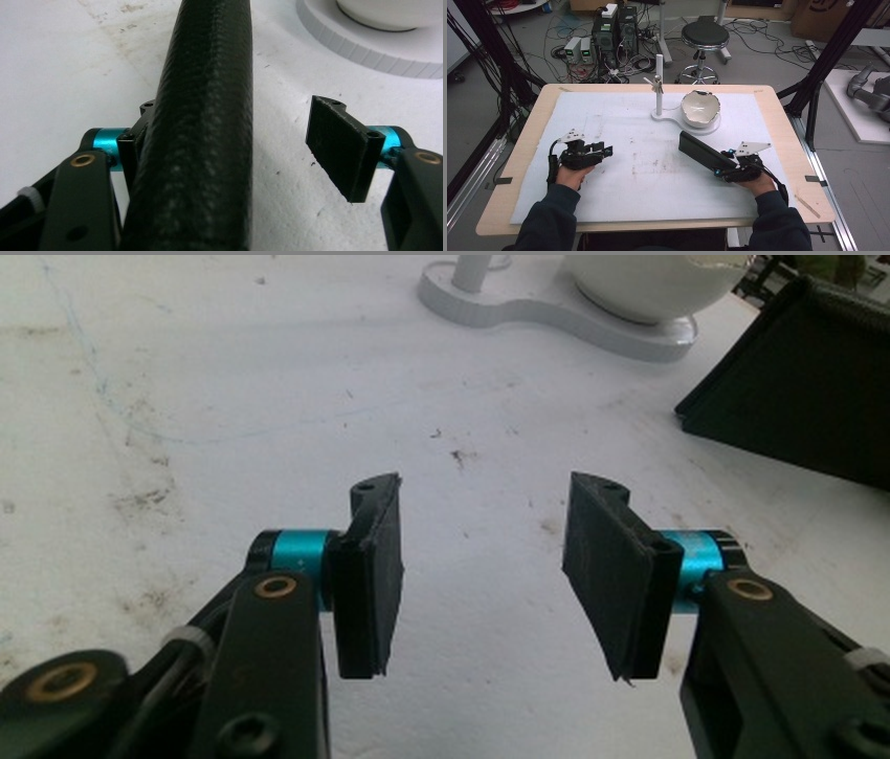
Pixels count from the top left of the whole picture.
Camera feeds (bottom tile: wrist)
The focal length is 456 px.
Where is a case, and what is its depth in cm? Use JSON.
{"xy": [796, 381], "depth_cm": 25.2}
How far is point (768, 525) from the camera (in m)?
0.241
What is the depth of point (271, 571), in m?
0.079
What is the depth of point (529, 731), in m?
0.133
